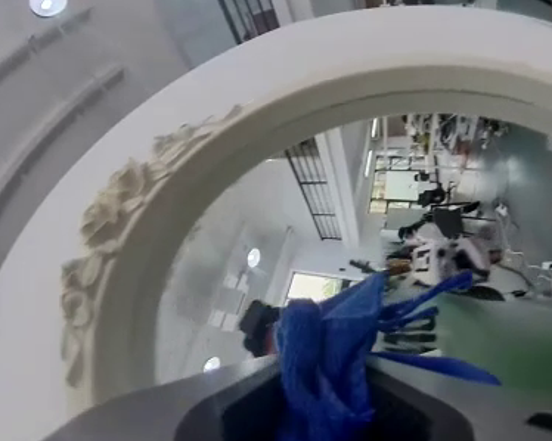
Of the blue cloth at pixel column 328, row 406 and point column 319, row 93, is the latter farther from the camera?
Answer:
Yes
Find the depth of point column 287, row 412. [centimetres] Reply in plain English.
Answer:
Roughly 7.8cm.
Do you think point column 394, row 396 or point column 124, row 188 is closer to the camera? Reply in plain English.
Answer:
Point column 394, row 396 is nearer.
